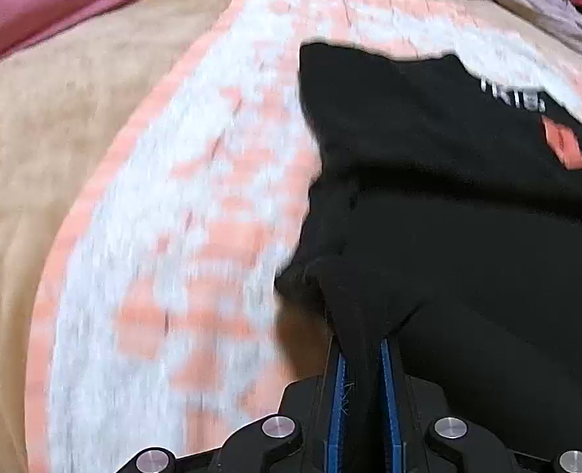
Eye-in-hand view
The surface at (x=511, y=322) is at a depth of 194mm.
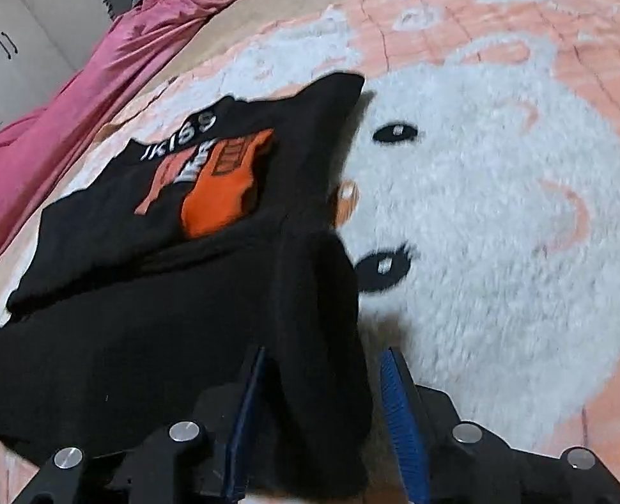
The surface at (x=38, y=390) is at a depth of 210mm.
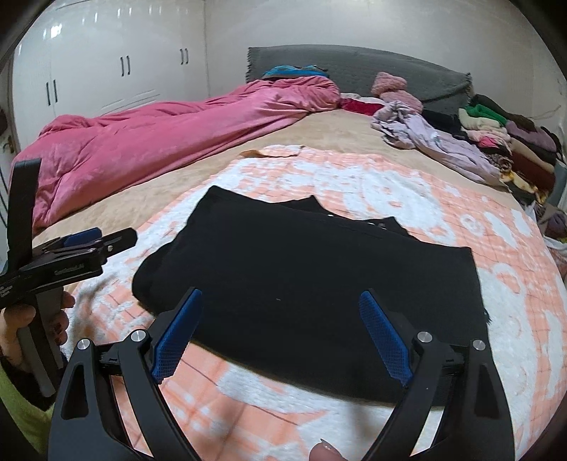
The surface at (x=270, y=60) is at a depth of 1634mm.
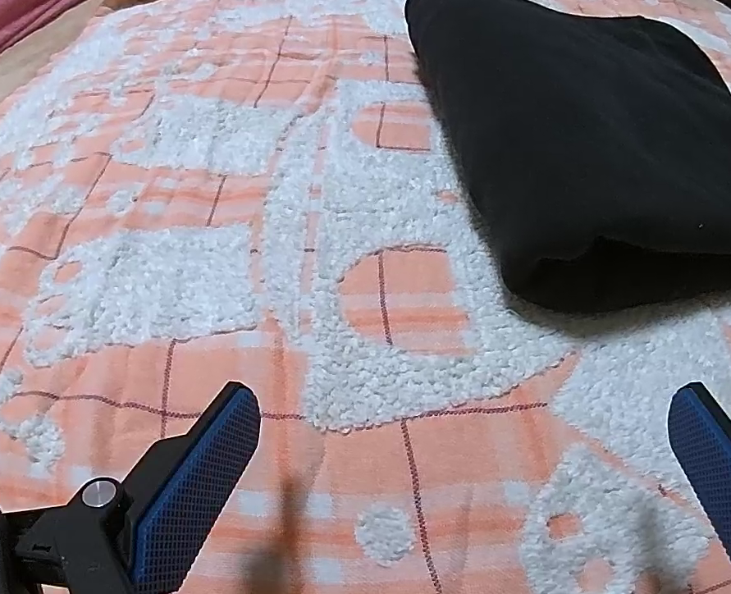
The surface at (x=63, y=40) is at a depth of 407mm.
